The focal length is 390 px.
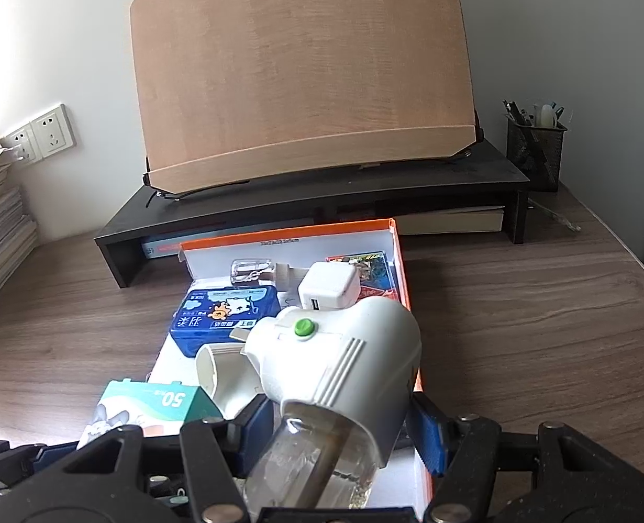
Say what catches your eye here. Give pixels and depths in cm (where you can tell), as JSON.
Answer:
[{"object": "black monitor riser", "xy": [314, 203], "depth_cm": 38.6}, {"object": "wooden board", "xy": [303, 62], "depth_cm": 39.5}, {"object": "mesh pen holder", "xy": [536, 151]}, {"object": "white plug-in mosquito repeller", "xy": [340, 360], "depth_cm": 10.9}]

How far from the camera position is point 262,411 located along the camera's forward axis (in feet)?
0.366

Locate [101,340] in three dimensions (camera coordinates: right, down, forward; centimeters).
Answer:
(-24.3, 7.9, 37.3)

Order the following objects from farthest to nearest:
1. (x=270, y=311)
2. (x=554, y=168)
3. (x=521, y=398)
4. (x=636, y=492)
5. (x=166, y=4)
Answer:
(x=554, y=168)
(x=166, y=4)
(x=270, y=311)
(x=521, y=398)
(x=636, y=492)

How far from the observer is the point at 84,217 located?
0.644m

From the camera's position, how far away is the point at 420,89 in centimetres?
39.4

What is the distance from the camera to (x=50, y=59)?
1.575 ft

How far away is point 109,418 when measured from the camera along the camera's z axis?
17.7cm

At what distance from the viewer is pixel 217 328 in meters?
0.306

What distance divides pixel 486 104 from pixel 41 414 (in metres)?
0.686

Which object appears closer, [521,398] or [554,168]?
[521,398]

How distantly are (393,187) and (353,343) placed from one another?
286 mm

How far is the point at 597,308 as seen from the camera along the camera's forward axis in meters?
0.296

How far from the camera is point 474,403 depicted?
0.808ft

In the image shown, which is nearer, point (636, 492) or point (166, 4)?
point (636, 492)

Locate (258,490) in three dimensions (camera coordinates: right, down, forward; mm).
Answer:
(-19, 64, 95)

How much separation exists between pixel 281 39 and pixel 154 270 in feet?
1.051

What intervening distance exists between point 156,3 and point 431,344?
0.492 m
